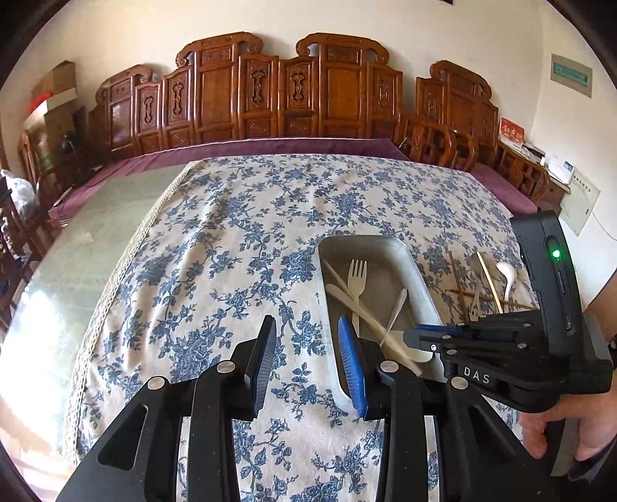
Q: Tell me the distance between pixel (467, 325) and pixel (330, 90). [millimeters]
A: 1316
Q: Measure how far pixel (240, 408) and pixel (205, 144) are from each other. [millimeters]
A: 1360
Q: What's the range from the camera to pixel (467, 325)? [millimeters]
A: 164
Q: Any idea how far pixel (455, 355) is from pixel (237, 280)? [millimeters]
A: 275
